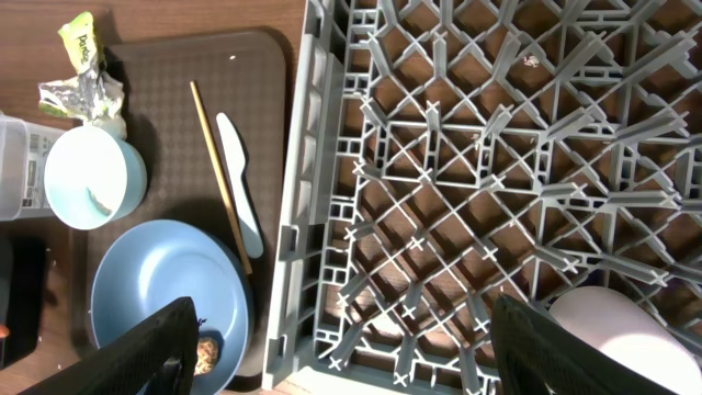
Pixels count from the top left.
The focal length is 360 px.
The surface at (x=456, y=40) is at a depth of 0.350 metres.
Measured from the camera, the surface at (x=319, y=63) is 0.319 metres away.
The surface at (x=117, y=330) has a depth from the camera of 0.424 metres.
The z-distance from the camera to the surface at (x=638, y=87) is 0.301 metres.
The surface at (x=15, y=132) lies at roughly 0.409 metres from the camera.
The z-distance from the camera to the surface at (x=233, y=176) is 0.412 metres.
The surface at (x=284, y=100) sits 0.401 metres from the camera.
